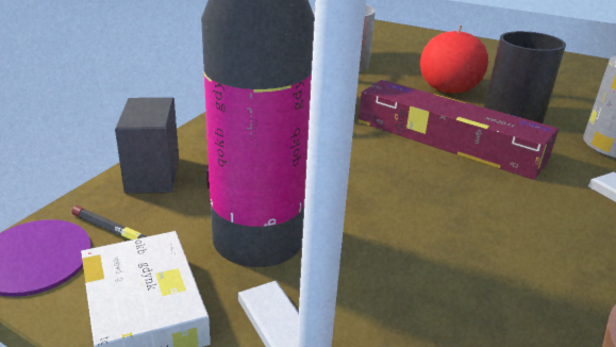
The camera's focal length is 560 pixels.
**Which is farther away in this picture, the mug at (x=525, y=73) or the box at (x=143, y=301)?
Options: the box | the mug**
the mug

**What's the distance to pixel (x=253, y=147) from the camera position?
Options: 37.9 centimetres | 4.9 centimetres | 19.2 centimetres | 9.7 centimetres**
37.9 centimetres

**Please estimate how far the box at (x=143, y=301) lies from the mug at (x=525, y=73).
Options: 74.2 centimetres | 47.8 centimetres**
47.8 centimetres

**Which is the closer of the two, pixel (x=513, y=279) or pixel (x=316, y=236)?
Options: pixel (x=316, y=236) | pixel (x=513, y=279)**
pixel (x=316, y=236)

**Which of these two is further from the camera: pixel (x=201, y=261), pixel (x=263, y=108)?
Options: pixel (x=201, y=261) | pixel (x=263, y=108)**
pixel (x=201, y=261)

